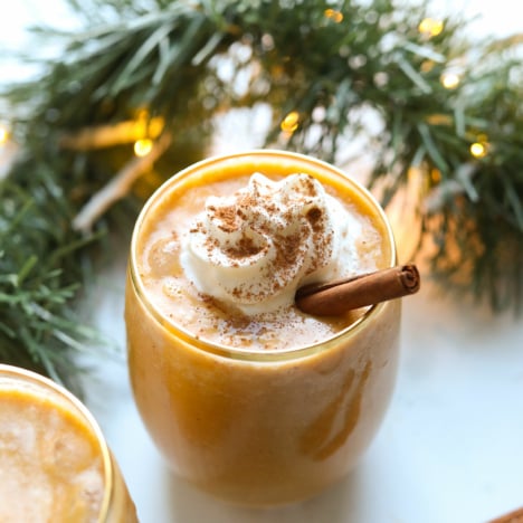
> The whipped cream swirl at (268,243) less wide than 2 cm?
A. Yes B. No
B
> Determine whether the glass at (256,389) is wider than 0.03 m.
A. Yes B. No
A
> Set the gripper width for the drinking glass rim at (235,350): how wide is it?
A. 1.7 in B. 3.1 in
B
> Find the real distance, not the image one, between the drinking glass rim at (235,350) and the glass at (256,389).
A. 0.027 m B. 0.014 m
B
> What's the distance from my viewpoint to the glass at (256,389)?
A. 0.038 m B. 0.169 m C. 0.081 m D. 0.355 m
D
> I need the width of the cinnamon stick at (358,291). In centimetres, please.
0.9 cm
